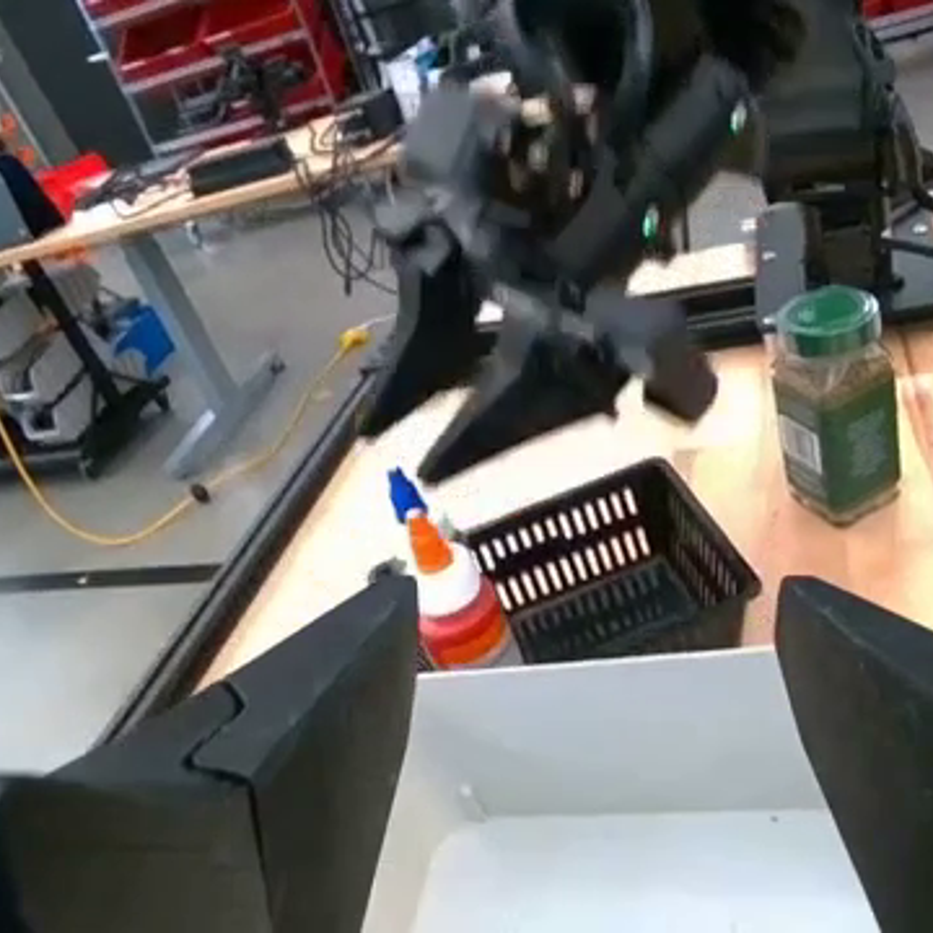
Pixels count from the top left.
The green-lidded jar has a width of 2 inches.
The length of the green-lidded jar is about 4 inches.
The green-lidded jar lies at roughly 15 inches from the camera.
